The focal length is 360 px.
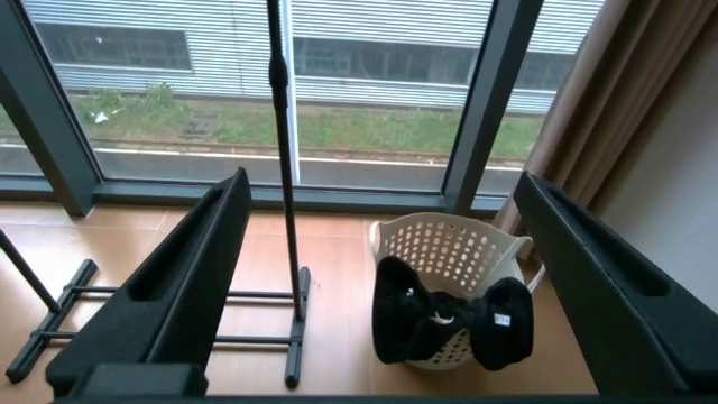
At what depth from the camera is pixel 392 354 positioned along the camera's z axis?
87.9 centimetres

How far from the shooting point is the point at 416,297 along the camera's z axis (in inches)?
35.30

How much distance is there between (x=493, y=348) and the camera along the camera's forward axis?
2.860 ft

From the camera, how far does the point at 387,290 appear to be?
3.024ft

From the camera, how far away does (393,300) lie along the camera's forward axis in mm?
907

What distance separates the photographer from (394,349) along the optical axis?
87.5 centimetres

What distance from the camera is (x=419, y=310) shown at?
87.7cm

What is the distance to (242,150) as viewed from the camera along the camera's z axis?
1470 mm
